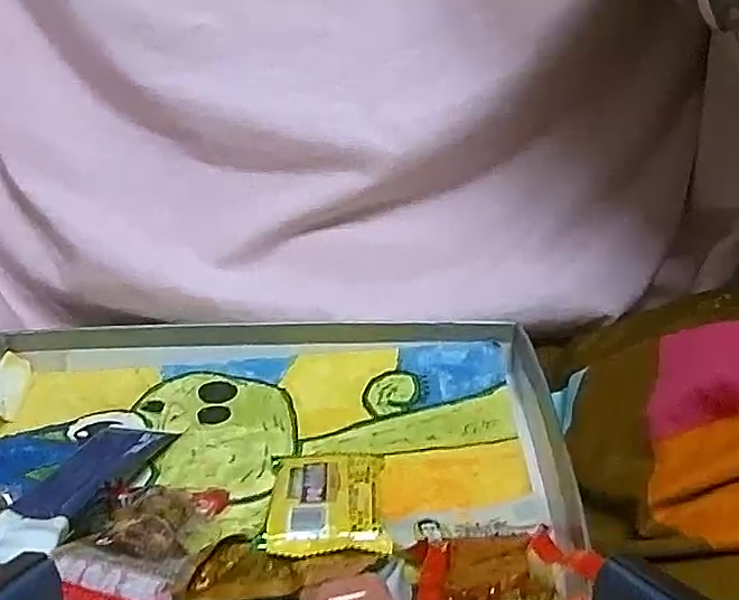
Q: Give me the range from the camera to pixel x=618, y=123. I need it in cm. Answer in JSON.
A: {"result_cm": 58.0}
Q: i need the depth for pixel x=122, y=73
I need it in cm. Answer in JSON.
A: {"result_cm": 54.5}
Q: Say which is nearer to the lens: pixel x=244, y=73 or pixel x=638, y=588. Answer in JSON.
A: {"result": "pixel x=638, y=588"}
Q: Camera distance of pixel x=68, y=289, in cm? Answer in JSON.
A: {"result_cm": 54.0}
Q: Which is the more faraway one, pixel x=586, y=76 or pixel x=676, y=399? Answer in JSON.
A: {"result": "pixel x=586, y=76"}
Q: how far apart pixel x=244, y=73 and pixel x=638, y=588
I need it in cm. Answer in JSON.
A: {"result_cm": 50.0}
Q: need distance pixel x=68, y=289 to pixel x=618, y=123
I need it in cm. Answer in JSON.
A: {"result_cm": 40.7}
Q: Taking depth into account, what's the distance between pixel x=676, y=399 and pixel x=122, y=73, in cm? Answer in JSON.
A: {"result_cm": 41.3}
